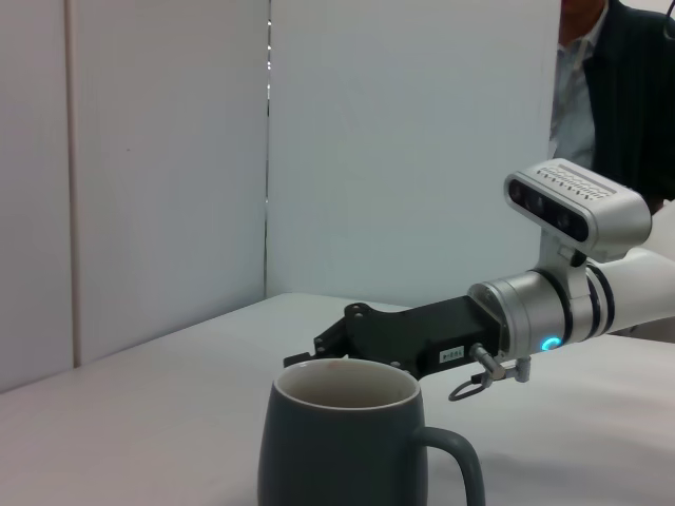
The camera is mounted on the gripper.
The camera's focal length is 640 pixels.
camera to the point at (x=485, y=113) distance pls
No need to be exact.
I'd say 86 cm.
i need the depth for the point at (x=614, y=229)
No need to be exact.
The depth is 39 cm.
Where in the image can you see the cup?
(x=344, y=444)
